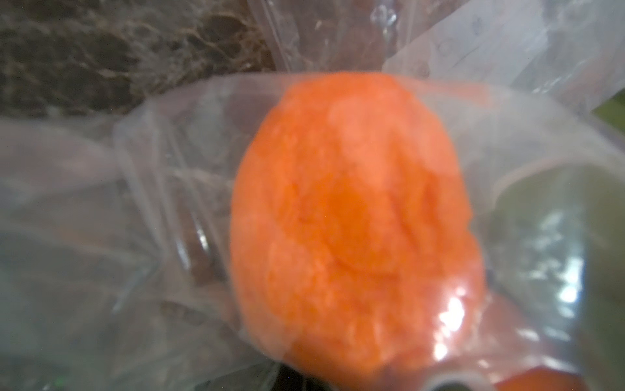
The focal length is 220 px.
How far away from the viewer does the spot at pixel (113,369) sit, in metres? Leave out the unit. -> 0.074
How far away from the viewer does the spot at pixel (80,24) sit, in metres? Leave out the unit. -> 0.064
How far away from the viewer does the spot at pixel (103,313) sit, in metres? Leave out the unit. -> 0.072
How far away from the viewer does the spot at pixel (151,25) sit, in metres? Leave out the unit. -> 0.071
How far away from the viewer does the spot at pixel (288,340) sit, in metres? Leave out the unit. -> 0.070
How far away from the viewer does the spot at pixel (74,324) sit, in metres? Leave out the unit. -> 0.069
